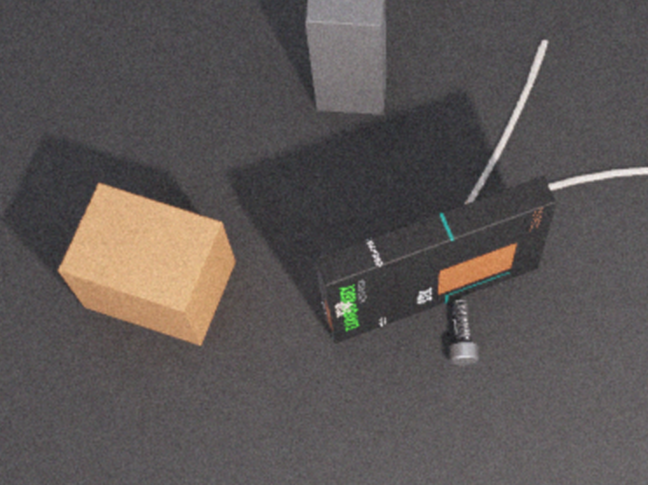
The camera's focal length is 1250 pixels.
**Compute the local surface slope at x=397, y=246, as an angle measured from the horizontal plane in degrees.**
1

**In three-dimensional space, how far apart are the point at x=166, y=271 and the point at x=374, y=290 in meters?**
0.129

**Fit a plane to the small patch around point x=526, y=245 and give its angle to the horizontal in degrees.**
90

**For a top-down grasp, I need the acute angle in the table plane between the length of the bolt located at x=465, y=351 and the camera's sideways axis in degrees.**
88

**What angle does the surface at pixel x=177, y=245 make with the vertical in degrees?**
90

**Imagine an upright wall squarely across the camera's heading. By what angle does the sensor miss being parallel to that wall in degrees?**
67

